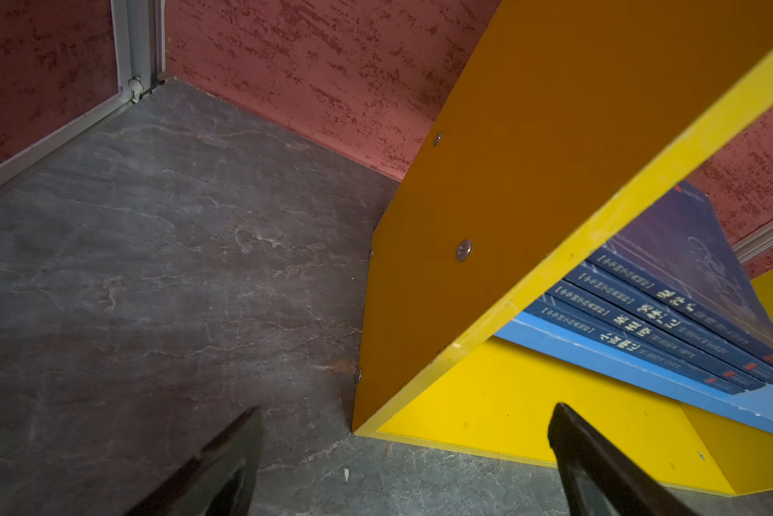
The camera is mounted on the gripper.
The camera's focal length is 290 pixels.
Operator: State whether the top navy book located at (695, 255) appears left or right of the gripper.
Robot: right
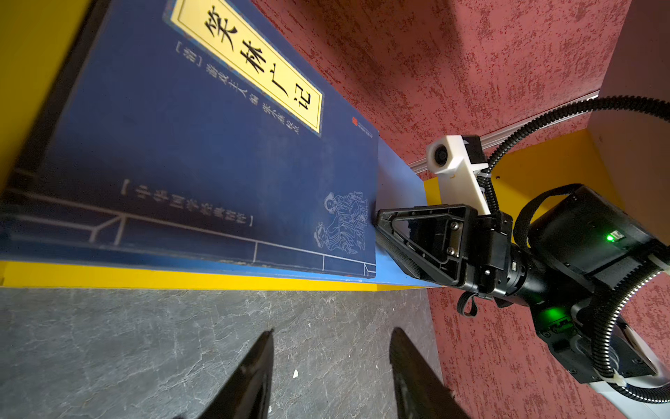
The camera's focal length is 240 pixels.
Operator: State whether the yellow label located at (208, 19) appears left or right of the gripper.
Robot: left
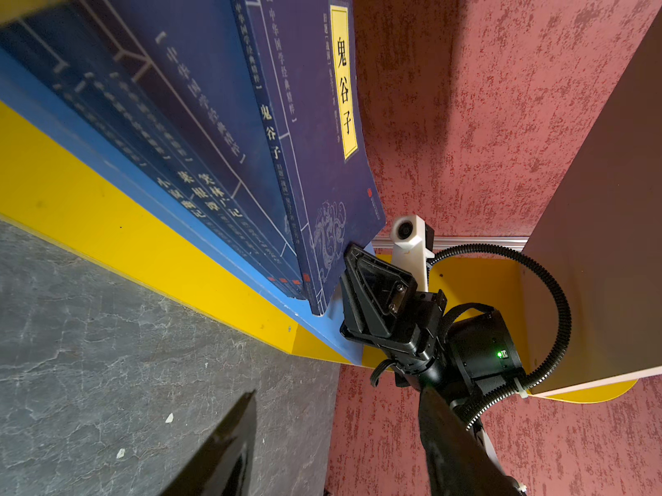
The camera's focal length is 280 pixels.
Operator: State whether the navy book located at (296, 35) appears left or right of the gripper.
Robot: left
